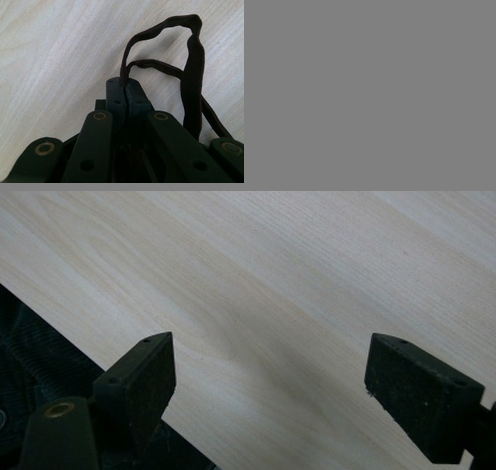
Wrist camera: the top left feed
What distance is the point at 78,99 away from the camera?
0.115 meters

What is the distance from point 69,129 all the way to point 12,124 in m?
0.046

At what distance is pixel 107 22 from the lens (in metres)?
0.109

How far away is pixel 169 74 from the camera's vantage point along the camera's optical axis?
0.355 ft

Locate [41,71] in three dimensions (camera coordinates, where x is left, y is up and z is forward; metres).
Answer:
(0.057, 0.014, 0.114)

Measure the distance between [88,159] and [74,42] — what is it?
84 mm

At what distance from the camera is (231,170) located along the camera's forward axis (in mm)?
55

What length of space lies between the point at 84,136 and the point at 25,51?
88 millimetres

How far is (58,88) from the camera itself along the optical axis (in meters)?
0.115

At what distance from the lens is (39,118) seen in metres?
0.118

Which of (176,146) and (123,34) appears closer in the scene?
(176,146)

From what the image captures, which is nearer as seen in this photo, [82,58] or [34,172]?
[34,172]

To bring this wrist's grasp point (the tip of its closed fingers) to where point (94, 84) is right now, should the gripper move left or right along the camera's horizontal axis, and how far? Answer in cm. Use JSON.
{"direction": "left", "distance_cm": 2.1}

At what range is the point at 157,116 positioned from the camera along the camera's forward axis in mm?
78

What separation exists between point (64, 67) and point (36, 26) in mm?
35

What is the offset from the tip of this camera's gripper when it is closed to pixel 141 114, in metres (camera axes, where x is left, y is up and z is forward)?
(-0.008, -0.009, -0.031)

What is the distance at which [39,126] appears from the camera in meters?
0.118

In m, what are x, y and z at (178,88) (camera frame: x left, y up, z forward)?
(-0.037, 0.002, 0.111)

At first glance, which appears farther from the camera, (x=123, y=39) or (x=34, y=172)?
(x=123, y=39)

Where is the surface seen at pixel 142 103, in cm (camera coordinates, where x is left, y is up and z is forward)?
(-1.0, -0.6, 8.0)

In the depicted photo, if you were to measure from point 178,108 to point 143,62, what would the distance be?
0.039m

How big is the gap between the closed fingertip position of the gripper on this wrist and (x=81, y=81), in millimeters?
31

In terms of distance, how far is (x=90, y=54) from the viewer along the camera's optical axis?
111 mm

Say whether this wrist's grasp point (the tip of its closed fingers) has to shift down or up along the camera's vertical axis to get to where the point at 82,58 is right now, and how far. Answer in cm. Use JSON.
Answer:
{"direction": "up", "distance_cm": 2.5}

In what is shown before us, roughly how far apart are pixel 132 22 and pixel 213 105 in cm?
7.4
